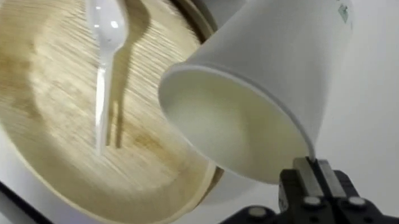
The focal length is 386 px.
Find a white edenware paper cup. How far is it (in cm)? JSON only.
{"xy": [295, 37], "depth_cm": 17.0}
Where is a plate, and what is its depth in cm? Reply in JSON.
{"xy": [49, 116], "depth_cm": 39.5}
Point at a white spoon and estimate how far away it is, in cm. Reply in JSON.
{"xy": [108, 20], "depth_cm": 32.0}
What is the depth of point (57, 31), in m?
0.351
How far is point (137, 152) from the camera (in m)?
0.381
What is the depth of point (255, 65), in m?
0.152
